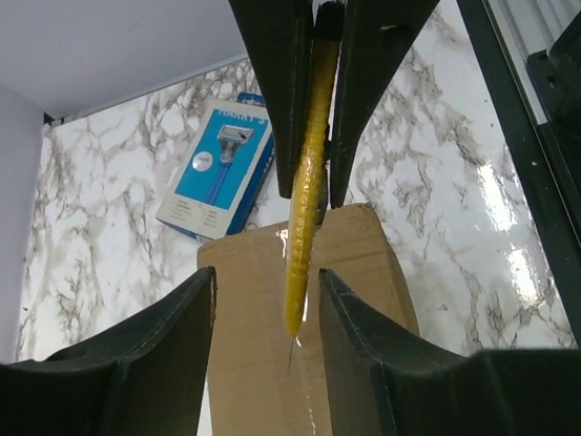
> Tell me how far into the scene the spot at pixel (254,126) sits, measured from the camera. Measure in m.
about 0.551 m
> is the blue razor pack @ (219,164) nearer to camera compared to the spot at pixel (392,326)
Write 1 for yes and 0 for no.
0
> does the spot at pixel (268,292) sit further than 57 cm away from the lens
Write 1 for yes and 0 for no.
0
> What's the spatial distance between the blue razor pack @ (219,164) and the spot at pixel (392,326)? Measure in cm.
about 48.0 cm
